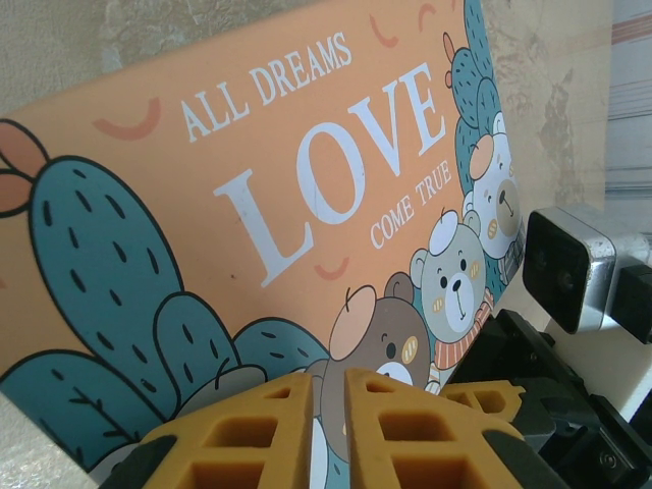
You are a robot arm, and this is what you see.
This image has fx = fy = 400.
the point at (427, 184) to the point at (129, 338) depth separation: 58 mm
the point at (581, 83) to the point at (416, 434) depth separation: 375 mm
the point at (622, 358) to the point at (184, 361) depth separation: 77 mm
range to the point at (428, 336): 134 mm
